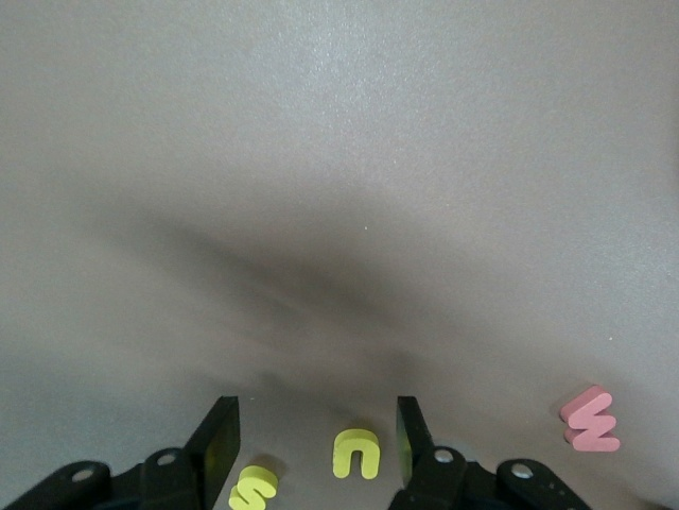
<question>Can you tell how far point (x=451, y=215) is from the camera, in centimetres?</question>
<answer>Close to 18.4 cm.</answer>
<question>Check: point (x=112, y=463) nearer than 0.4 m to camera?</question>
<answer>yes</answer>
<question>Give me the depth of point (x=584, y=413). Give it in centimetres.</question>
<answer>Maybe 20.5 cm.</answer>
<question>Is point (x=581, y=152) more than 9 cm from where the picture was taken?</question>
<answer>yes</answer>
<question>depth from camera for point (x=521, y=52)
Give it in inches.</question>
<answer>I'd say 6.6 in.</answer>
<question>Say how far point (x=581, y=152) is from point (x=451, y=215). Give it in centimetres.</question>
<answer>Around 6.3 cm.</answer>
